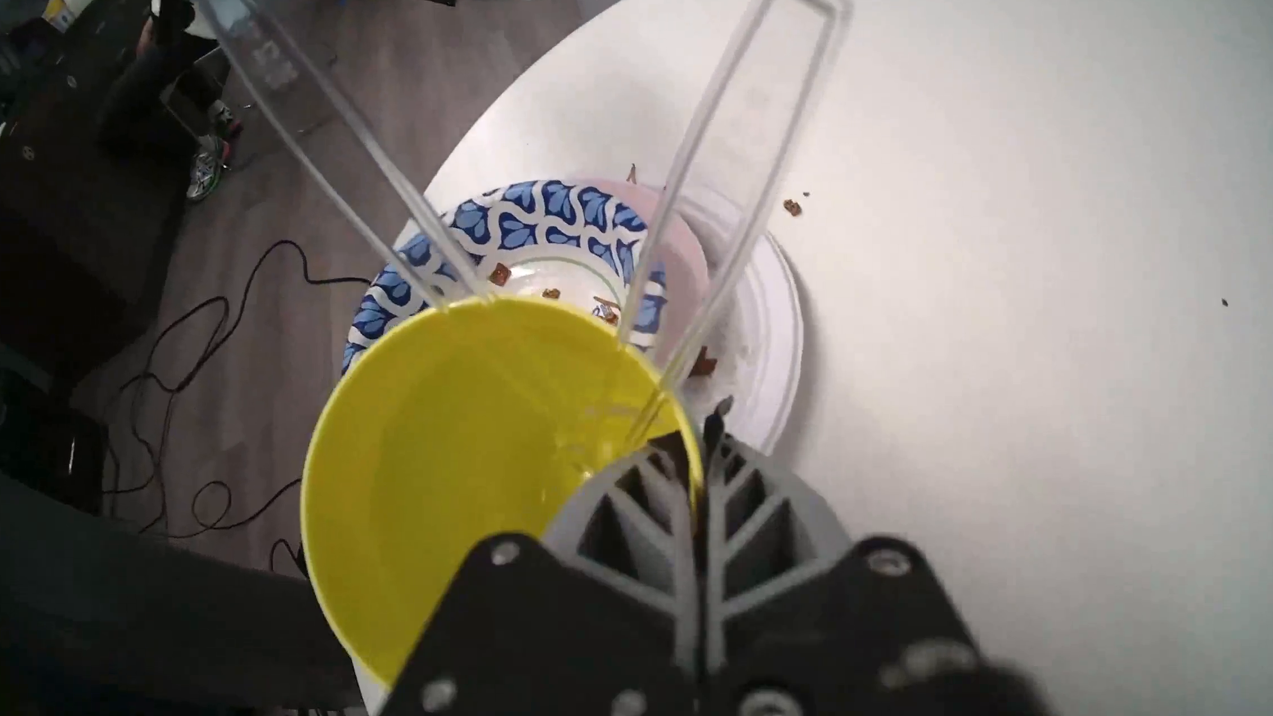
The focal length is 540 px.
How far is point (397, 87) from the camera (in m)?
2.075
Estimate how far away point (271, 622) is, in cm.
33.3
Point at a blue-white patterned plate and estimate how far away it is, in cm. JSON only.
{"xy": [564, 235], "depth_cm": 32.9}
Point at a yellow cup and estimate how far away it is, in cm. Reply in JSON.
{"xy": [444, 448], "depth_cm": 16.2}
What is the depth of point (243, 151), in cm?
209.9
